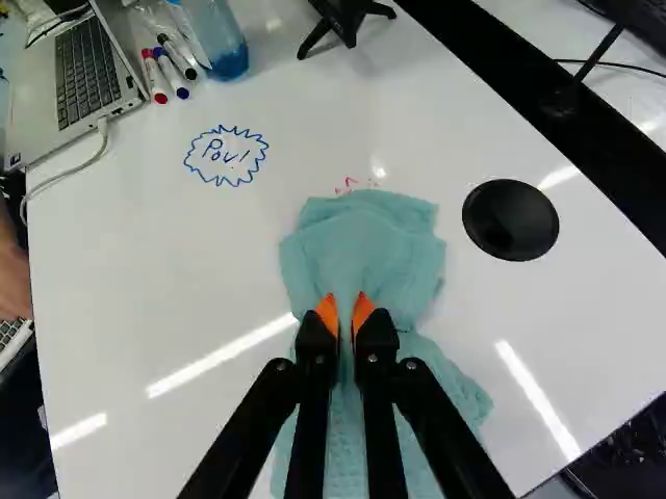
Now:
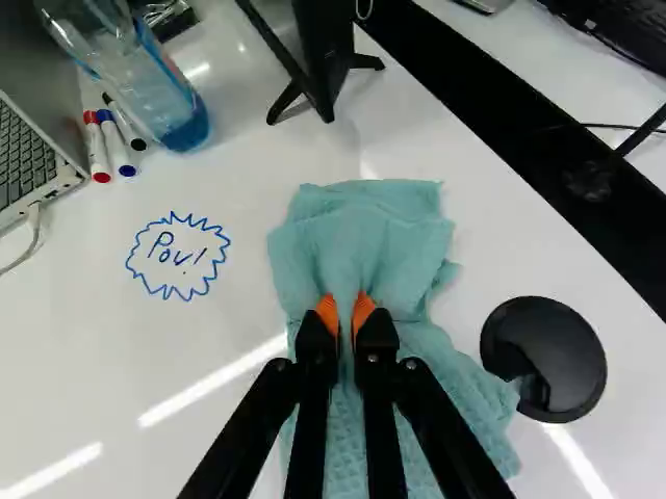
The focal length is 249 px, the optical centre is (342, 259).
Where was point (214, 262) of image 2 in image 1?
[256, 160]
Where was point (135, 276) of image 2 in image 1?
[192, 170]
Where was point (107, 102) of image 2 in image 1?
[162, 41]
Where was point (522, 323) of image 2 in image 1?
[495, 197]
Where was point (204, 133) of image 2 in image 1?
[245, 66]
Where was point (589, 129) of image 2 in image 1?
[559, 64]
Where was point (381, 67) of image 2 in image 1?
[393, 16]
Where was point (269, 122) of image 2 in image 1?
[298, 57]
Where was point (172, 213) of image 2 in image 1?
[220, 126]
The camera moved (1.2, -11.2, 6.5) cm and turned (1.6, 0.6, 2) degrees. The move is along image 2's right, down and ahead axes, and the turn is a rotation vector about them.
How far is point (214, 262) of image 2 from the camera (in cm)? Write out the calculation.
Match in image 1: (256, 160)
Lens distortion: small
With the camera's turn undone = (256, 160) rotated by (-1.6, -0.6, -2) degrees = (251, 171)
Parallax in y = 171 - 262 = -91 px
Pixels from centre = 171 - 259 = -88 px
Depth = (focal length * move down - pixels from centre * move ahead) / parallax = (249 * (-11.2) - (-88) * 6.5) / (-91) = (-2788.8 - (-572)) / (-91) = -2216.8 / (-91) = 24.4 cm
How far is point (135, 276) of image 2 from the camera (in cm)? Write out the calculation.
Match in image 1: (192, 170)
Lens distortion: small
With the camera's turn undone = (192, 170) rotated by (-1.6, -0.6, -2) degrees = (187, 183)
Parallax in y = 183 - 276 = -93 px
Pixels from centre = 183 - 259 = -76 px
Depth = (focal length * move down - pixels from centre * move ahead) / parallax = (249 * (-11.2) - (-76) * 6.5) / (-93) = (-2788.8 - (-494)) / (-93) = -2294.8 / (-93) = 24.7 cm
